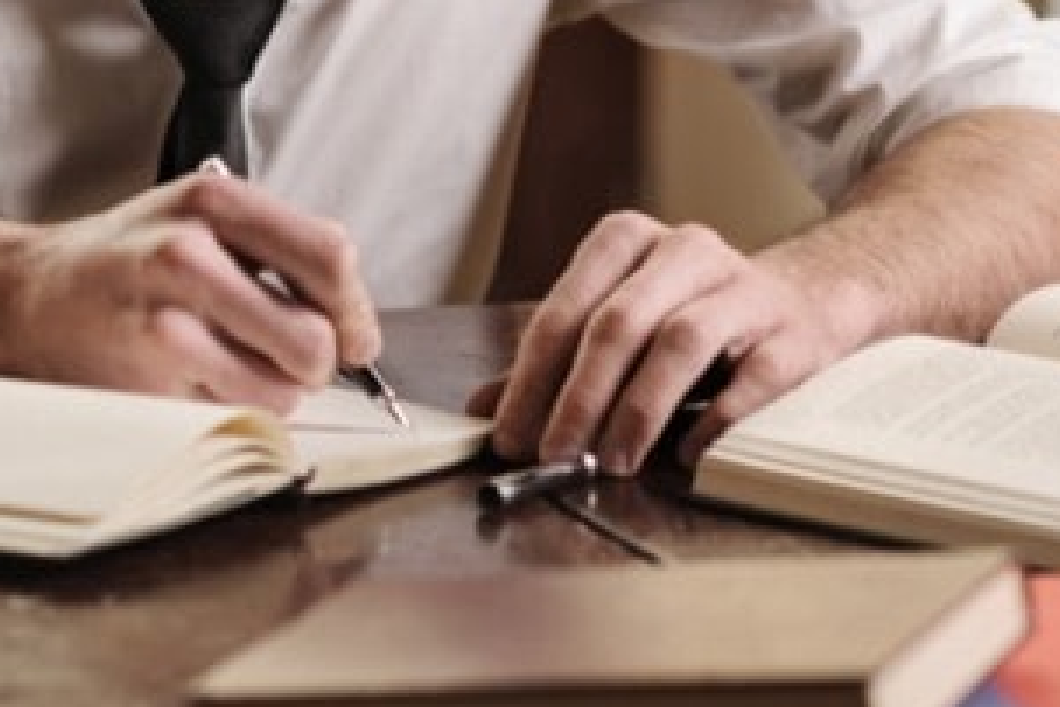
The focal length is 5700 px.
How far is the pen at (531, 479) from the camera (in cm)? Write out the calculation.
Edge pixels: (478, 500), (599, 464)
Real size across the view ≈ 3.7 cm
Apparent size = √((599 − 478)² + (500 − 464)²) = 126 px
Depth = focal length × real size / apparent size = 5700 × 3.7 / 126 = 167.4 cm
